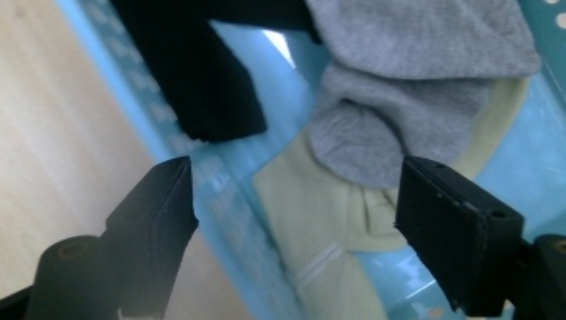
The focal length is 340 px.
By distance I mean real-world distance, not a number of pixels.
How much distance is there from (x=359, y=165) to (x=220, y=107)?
82 millimetres

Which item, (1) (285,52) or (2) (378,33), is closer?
(2) (378,33)

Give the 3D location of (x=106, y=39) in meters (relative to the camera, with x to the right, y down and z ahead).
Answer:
(-0.066, -0.045, 0.122)

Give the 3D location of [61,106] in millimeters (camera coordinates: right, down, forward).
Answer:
(-134, -33, 197)

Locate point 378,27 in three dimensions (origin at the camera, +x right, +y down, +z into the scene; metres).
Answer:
(0.046, -0.065, 0.167)

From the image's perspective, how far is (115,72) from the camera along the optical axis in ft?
0.385

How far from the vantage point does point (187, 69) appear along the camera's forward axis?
0.550ft

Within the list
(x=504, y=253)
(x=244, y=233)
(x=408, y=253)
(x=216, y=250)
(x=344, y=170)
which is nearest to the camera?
(x=504, y=253)

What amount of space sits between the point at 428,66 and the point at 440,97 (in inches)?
0.84

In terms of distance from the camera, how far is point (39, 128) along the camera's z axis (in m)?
0.197

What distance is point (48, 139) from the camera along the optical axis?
19.8 cm

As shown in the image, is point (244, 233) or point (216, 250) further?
point (244, 233)

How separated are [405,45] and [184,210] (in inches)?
5.20

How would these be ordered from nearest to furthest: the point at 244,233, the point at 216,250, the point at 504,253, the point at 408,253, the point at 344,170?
the point at 504,253 < the point at 216,250 < the point at 244,233 < the point at 344,170 < the point at 408,253

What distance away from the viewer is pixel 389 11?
16.5cm

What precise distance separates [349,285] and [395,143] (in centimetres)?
8.9

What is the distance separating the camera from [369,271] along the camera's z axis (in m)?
0.210

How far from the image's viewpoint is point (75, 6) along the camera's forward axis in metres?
0.113

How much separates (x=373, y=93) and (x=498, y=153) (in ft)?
0.315

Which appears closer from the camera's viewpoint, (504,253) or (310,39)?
(504,253)

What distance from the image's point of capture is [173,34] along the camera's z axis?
0.168 metres

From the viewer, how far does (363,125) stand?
0.181 m

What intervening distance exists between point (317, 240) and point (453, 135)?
0.093m
